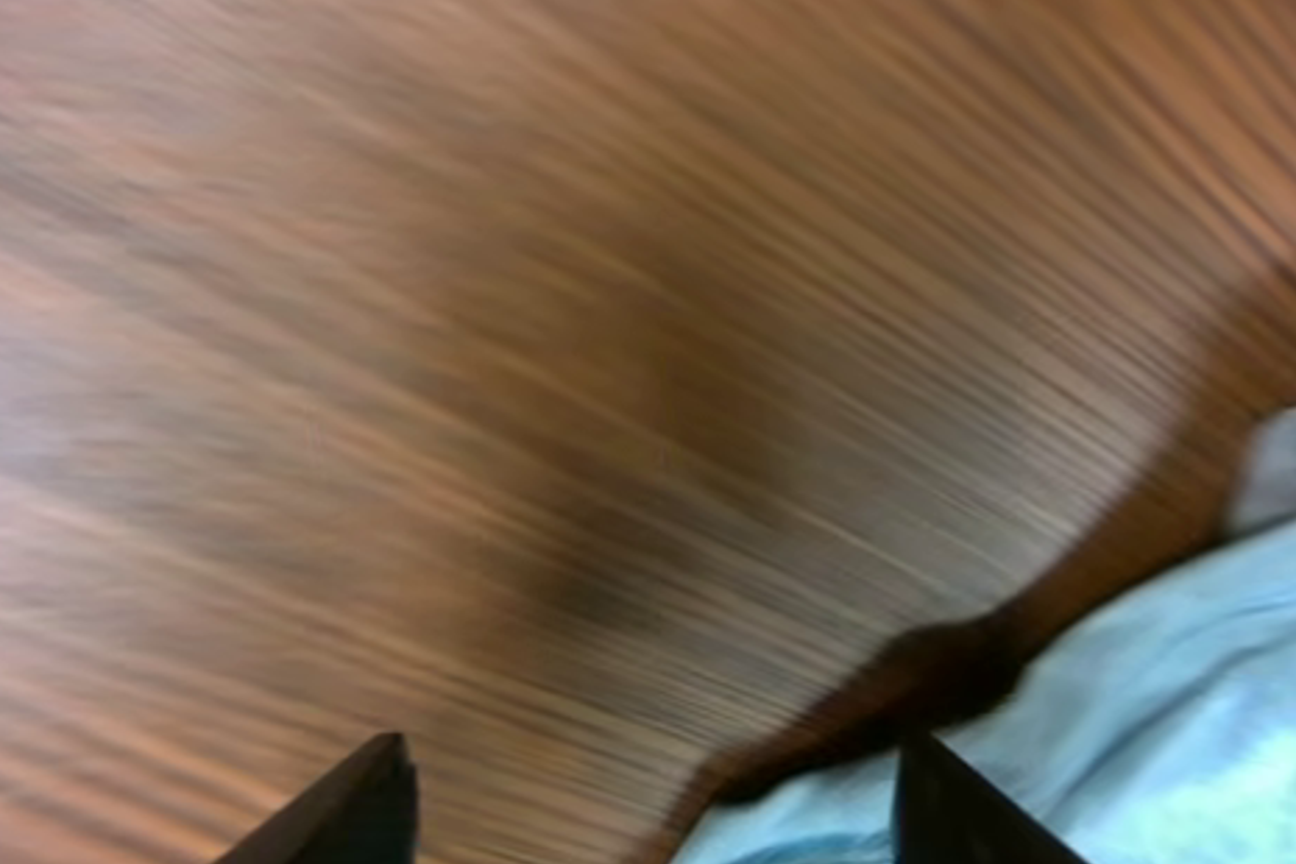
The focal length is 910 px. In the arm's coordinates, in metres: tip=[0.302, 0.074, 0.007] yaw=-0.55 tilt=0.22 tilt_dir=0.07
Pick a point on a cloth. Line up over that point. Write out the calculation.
Cloth: pixel (1269, 737)
Spot straight below the gripper: (625, 672)
Gap right in the image ≈ 0.098 m
Gap up in the image ≈ -0.021 m
Image right, in the arm's axes = (cos(yaw), sin(yaw)) = (cos(-0.55), sin(-0.55)) = (0.853, -0.523)
Image up, in the arm's axes = (-sin(yaw), cos(yaw)) = (0.523, 0.853)
Move = gap right × image right + gap up × image up = 0.098 × (0.853, -0.523) + (-0.021) × (0.523, 0.853) = (0.073, -0.069) m
Goal = tip + move = (0.302, 0.074) + (0.073, -0.069) = (0.375, 0.005) m
Distance to move = √(0.073² + (-0.069)²) = 0.100 m
Lined up to begin with (within 0.02 m)? 0.100 ≥ 0.02, so no
